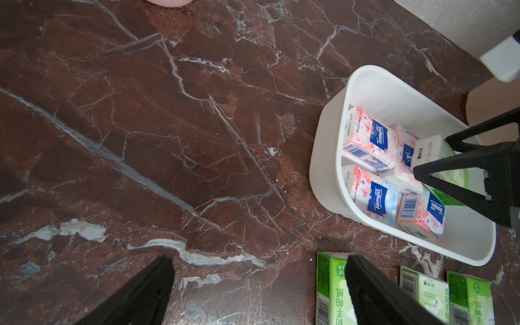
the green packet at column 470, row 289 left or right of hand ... Right
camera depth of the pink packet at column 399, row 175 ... 0.233 m
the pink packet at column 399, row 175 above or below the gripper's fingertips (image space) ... Above
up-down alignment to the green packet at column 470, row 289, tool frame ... Down by 0.168 m
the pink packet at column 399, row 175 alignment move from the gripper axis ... Right by 0.180 m; down by 0.032 m
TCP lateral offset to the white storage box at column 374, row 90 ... Right by 0.146 m
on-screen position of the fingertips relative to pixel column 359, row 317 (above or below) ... Above
